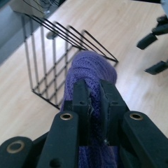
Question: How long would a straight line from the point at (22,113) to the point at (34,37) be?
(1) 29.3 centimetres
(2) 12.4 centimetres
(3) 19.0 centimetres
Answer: 1

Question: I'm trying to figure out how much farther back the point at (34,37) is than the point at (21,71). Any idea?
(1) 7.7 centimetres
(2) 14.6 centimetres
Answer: 1

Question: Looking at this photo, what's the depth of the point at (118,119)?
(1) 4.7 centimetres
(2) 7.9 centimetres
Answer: 2

